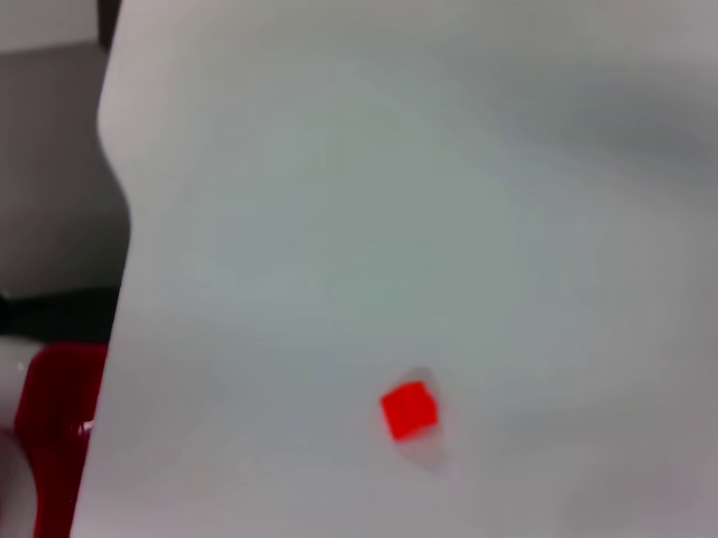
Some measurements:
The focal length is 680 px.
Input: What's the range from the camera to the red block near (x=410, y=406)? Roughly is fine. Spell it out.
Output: Twenty-five centimetres.
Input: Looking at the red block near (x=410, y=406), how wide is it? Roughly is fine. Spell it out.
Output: Two centimetres.
